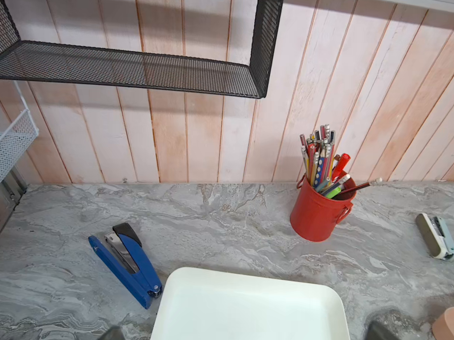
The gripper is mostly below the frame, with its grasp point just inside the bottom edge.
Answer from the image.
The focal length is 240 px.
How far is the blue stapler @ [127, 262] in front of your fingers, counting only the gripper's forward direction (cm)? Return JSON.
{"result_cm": 23.7}
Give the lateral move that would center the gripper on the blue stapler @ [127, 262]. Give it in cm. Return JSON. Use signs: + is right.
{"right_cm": -18.5}
